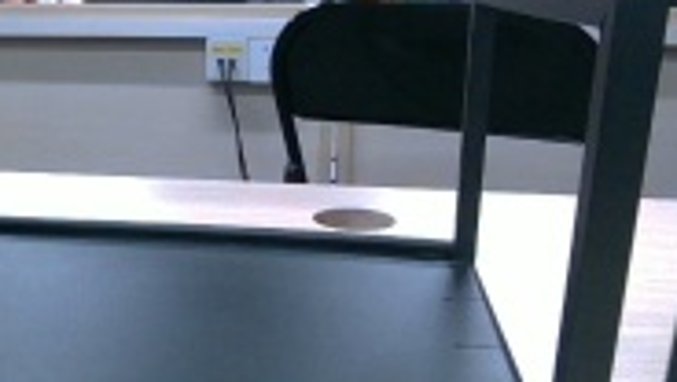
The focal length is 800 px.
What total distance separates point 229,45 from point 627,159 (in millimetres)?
1510

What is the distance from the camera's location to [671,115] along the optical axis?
1.61m

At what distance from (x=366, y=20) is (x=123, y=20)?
0.75m

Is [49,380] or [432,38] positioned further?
[432,38]

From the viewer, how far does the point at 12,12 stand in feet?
5.22

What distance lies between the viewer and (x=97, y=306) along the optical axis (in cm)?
28.7

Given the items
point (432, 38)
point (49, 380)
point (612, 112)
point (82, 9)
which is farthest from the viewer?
point (82, 9)

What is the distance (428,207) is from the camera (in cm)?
50.4

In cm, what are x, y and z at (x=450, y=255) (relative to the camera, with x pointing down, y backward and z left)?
(2.8, -35.7, -4.7)

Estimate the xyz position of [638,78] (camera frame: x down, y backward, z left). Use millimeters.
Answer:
(-20, -155, -53)

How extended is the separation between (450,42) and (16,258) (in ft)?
2.56

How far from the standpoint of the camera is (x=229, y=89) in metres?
1.64

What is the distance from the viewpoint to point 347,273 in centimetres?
33.6

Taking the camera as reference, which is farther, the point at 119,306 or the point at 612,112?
the point at 119,306

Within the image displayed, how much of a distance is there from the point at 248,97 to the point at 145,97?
8.54 inches

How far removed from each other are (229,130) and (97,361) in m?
1.44

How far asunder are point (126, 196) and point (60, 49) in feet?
4.08

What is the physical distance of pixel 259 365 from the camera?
0.25m

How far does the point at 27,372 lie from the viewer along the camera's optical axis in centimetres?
23.3

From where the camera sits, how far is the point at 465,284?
1.082 feet

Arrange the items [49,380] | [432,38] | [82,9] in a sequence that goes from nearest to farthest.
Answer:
[49,380]
[432,38]
[82,9]

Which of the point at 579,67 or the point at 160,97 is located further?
the point at 160,97

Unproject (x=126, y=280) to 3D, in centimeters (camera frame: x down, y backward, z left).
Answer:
(3.6, -31.4, 8.5)
